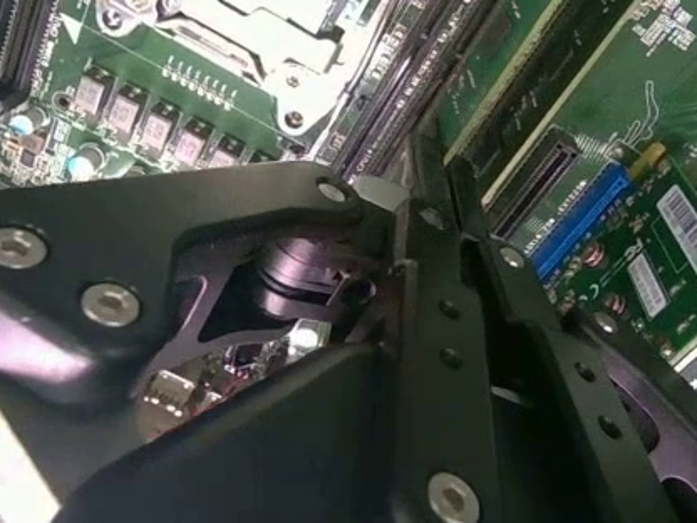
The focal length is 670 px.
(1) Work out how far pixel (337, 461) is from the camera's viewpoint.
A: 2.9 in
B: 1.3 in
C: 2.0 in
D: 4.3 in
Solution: A
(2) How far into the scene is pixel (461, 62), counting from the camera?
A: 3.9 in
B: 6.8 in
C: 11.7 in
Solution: B
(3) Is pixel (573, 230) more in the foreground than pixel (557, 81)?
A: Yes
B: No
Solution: B
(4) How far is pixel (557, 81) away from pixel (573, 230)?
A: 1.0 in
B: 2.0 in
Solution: B
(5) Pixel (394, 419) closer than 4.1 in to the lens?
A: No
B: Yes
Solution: B
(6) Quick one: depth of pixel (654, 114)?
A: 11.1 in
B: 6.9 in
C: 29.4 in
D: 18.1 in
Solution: B
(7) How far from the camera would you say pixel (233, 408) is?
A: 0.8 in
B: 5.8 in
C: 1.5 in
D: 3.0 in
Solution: D
